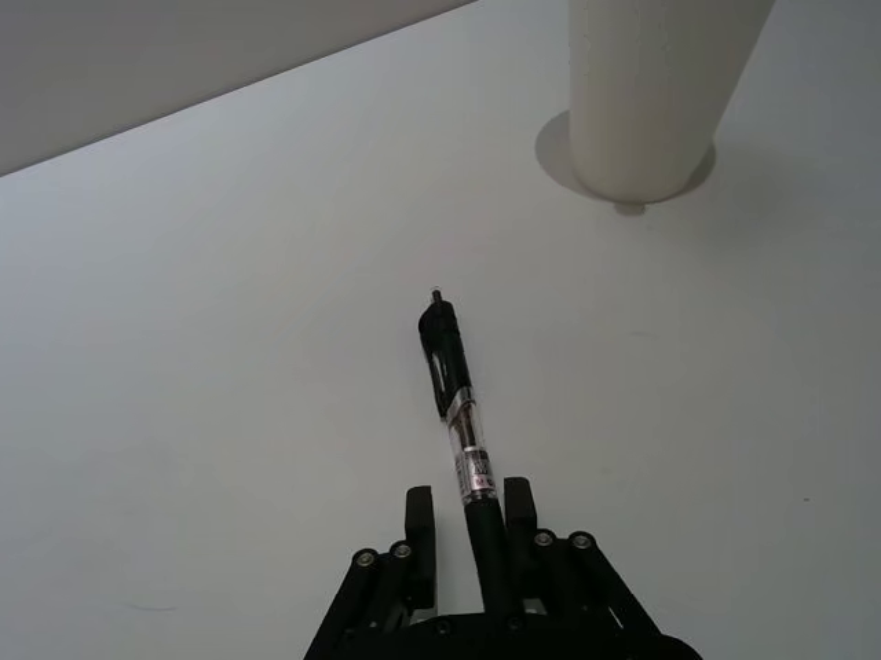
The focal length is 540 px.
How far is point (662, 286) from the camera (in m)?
0.23
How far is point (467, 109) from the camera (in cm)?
31.2
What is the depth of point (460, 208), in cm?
26.7
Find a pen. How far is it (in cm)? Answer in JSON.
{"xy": [438, 326], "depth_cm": 21.1}
